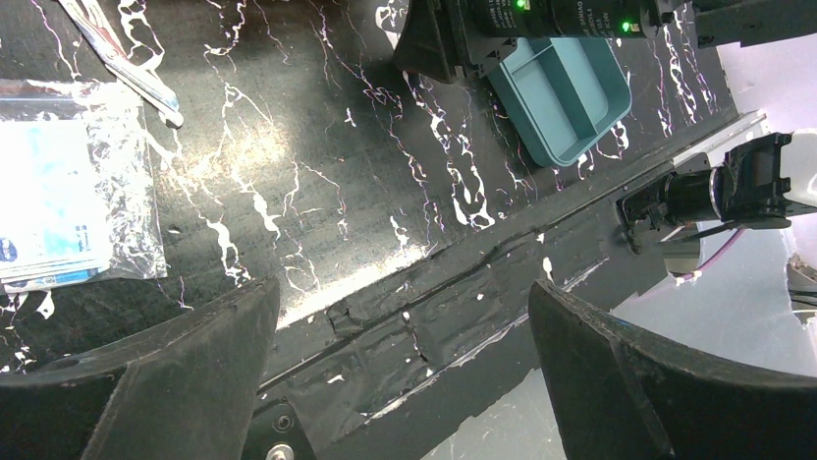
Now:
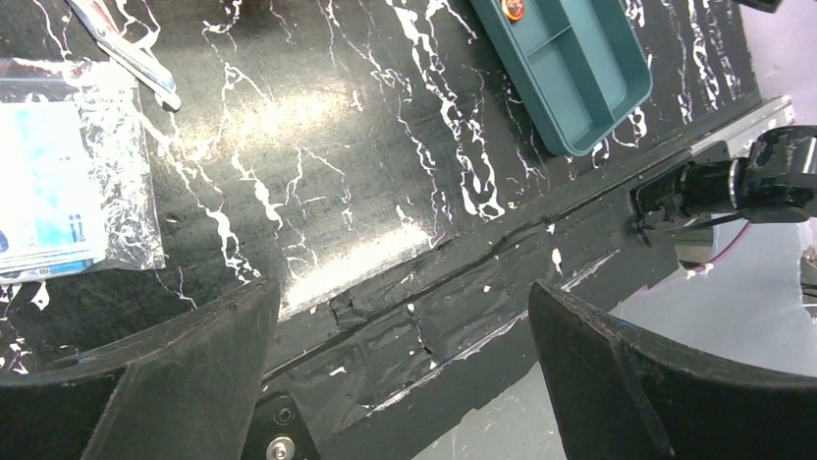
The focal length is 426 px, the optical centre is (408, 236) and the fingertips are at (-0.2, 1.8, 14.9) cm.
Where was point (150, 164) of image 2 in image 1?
[153, 178]
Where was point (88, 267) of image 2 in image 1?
[93, 277]
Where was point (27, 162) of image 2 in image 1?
[36, 176]
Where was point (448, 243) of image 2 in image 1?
[441, 252]
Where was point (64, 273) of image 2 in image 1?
[69, 282]
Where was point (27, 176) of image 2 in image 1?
[36, 189]
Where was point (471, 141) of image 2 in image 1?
[461, 154]
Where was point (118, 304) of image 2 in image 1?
[121, 313]
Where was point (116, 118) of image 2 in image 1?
[122, 134]
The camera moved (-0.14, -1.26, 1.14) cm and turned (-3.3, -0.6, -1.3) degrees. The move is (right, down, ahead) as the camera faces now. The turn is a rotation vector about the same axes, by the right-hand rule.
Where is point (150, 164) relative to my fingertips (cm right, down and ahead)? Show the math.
In image 1: (153, 178)
Lens distortion: small
With the camera's turn undone = (153, 178) rotated by (3.3, 0.6, 1.3) degrees = (158, 147)
Disparity in y = 147 - 164 = -17 px
Pixels from centre = 147 - 236 = -89 px
Depth = (focal length * move down - pixels from centre * move ahead) / disparity = (426 * (-1.26) - (-89) * 1.14) / (-17) = (-536.76 - (-101.46)) / (-17) = -435.3 / (-17) = 25.6 cm
Right of the camera ~ -15.7 cm
Down from the camera ~ -4.3 cm
Offset = (right, down, depth) - fingertips = (-15.7, -4.3, 25.6) - (-0.2, 1.8, 14.9) = (-15.5, -6.1, 10.7) cm
Is that point where the fingertips would close? no
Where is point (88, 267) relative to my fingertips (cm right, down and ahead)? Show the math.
In image 1: (93, 277)
Lens distortion: small
With the camera's turn undone = (93, 277) rotated by (3.3, 0.6, 1.3) degrees = (100, 245)
Disparity in y = 245 - 267 = -22 px
Pixels from centre = 245 - 236 = 9 px
Depth = (focal length * move down - pixels from centre * move ahead) / disparity = (426 * (-1.26) - 9 * 1.14) / (-22) = (-536.76 - 10.26) / (-22) = -547.02 / (-22) = 24.9 cm
Right of the camera ~ -19.0 cm
Down from the camera ~ 1.9 cm
Offset = (right, down, depth) - fingertips = (-19.0, 1.9, 24.9) - (-0.2, 1.8, 14.9) = (-18.8, 0.1, 10.0) cm
Is that point where the fingertips would close? no
